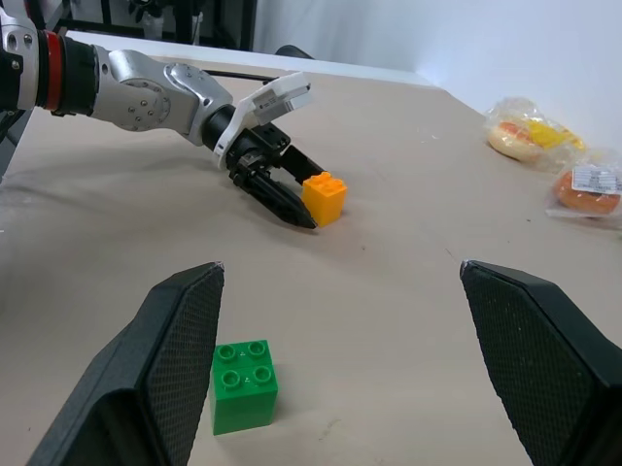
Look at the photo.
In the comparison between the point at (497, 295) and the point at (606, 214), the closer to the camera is the point at (497, 295).
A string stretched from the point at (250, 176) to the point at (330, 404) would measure 20.1 cm.
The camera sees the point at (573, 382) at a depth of 6.2 cm.
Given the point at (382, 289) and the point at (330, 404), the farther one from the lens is the point at (382, 289).
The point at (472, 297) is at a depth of 9.8 cm.
